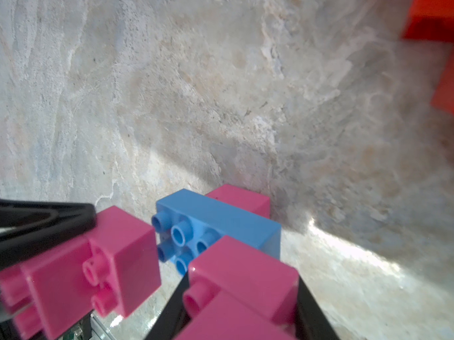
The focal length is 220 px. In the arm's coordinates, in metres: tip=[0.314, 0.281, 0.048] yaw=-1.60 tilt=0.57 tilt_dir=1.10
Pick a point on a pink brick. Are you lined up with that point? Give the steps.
Pink brick: at (90, 269)
Where the gripper would land: (280, 236)
Offset right in the picture ≈ -0.046 m
Offset up in the picture ≈ 0.012 m (measured parallel to the ground, though from here the point appears below the landing spot)
Picture right, in the arm's axes = (cos(yaw), sin(yaw)) = (cos(-1.60), sin(-1.60)) = (-0.029, -1.000)
Picture up, in the arm's axes = (-sin(yaw), cos(yaw)) = (1.000, -0.029)
Move = offset right × picture right + offset up × picture up = -0.046 × (-0.029, -1.000) + 0.012 × (1.000, -0.029) = (0.013, 0.046) m
New position = tip + move = (0.314, 0.281) + (0.013, 0.046) = (0.327, 0.327) m
Distance to move = √(0.013² + 0.046²) = 0.048 m
Lined up (within 0.02 m)? 0.048 ≥ 0.02, so no
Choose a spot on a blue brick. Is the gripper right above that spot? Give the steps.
Blue brick: at (228, 221)
Where the gripper would land: (280, 236)
Offset right in the picture ≈ -0.013 m
Offset up in the picture ≈ 0.021 m
Picture right, in the arm's axes = (cos(yaw), sin(yaw)) = (cos(-1.60), sin(-1.60)) = (-0.029, -1.000)
Picture up, in the arm's axes = (-sin(yaw), cos(yaw)) = (1.000, -0.029)
Move = offset right × picture right + offset up × picture up = -0.013 × (-0.029, -1.000) + 0.021 × (1.000, -0.029) = (0.021, 0.012) m
New position = tip + move = (0.314, 0.281) + (0.021, 0.012) = (0.335, 0.293) m
Distance to move = √(0.021² + 0.012²) = 0.024 m
Lined up (within 0.02 m)? 0.024 ≥ 0.02, so no
